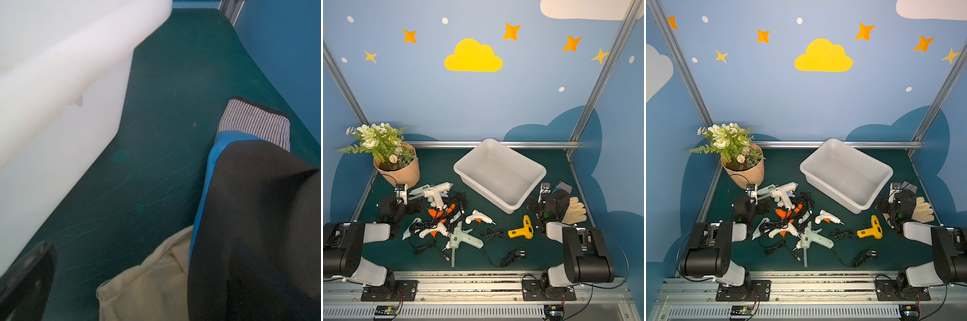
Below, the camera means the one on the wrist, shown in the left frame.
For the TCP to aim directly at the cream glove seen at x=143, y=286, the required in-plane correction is 0.4 centimetres right and 5.3 centimetres down.
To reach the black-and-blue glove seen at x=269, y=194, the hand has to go right.
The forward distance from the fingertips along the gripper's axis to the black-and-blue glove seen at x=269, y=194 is 6.2 centimetres.
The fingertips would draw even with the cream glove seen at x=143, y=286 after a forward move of 1.4 centimetres.
